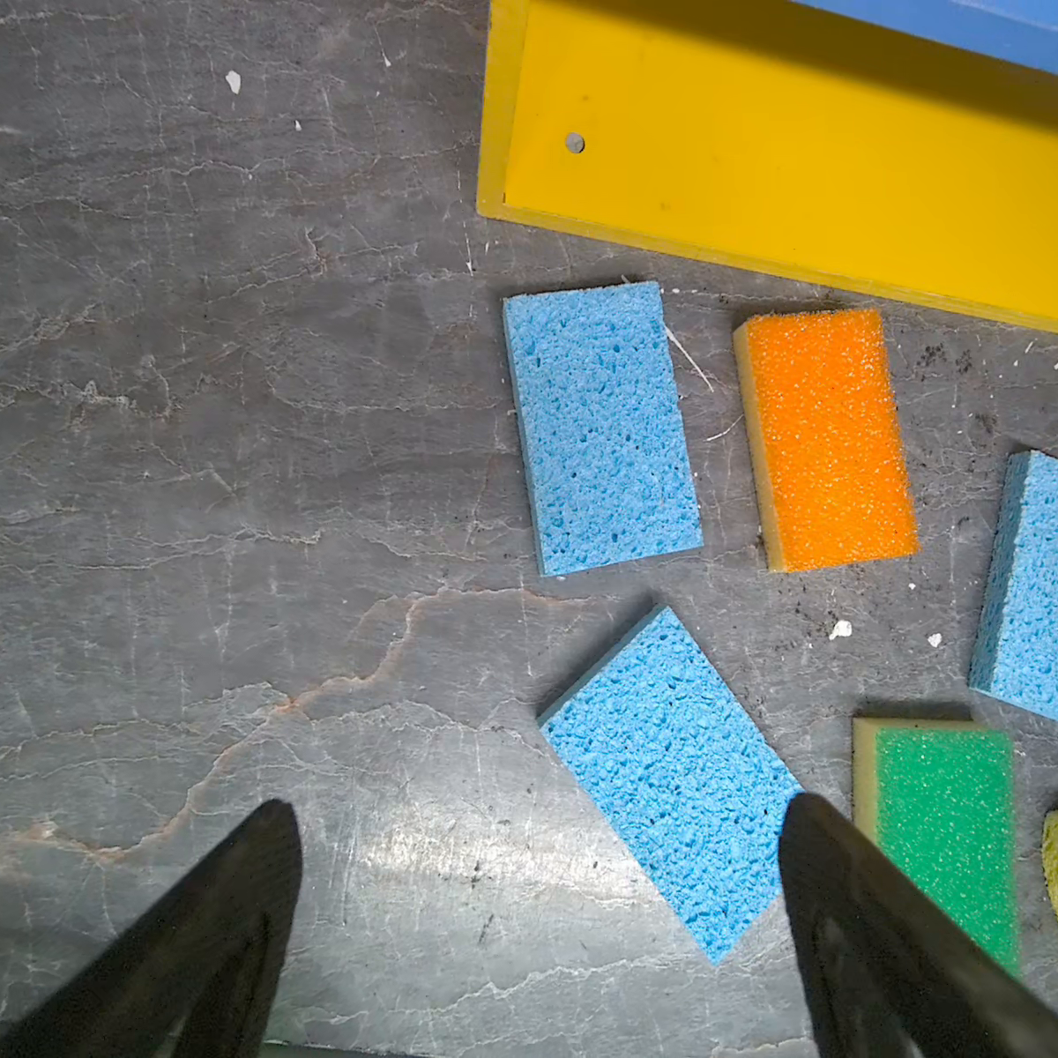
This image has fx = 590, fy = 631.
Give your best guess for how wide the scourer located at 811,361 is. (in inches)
2.9 in

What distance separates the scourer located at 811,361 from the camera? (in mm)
283 mm

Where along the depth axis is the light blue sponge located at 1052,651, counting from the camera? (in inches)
11.5 in

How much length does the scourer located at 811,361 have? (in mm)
112 mm

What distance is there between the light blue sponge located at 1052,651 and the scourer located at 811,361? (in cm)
18.2 cm

